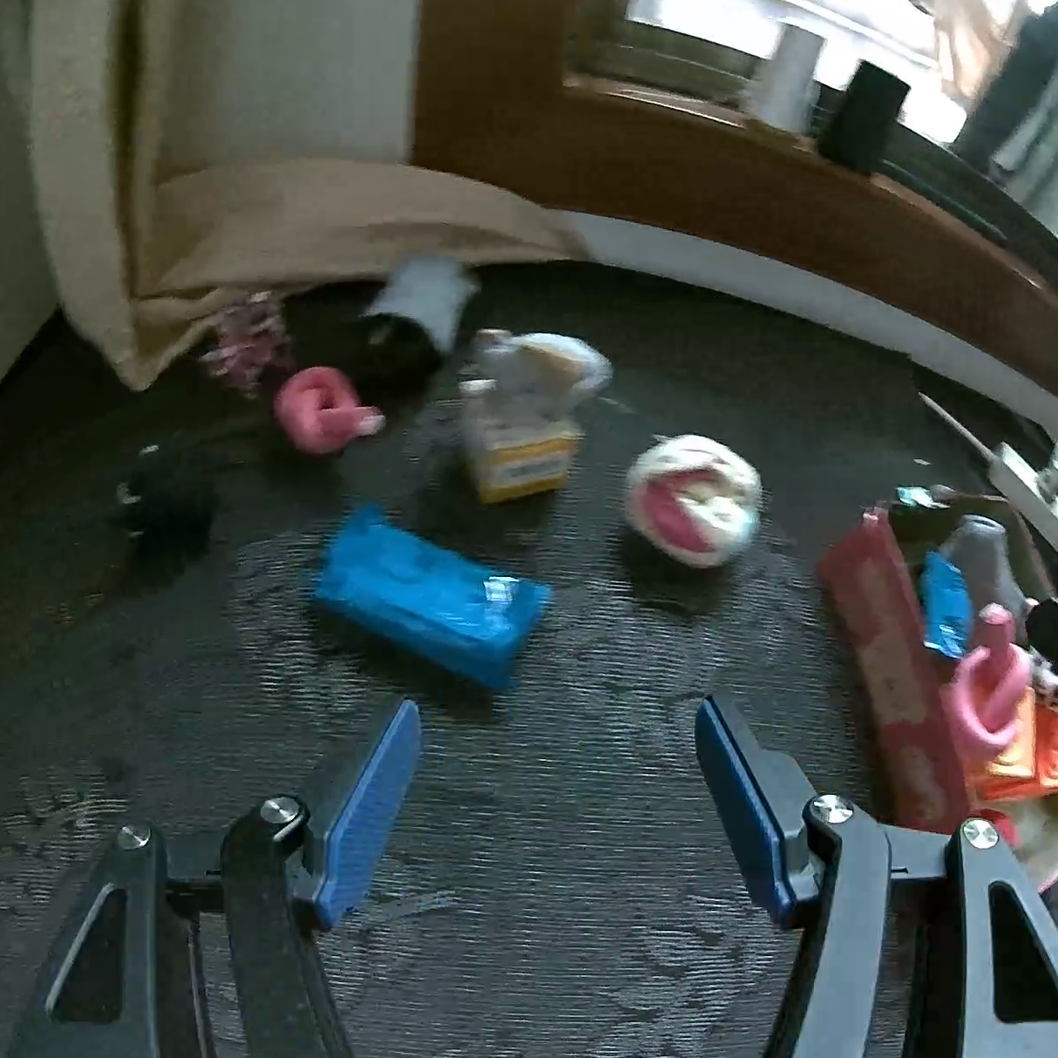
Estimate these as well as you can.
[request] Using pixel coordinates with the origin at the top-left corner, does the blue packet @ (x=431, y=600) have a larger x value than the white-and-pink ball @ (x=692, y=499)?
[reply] no
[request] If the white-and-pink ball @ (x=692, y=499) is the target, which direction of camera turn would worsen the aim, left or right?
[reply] left
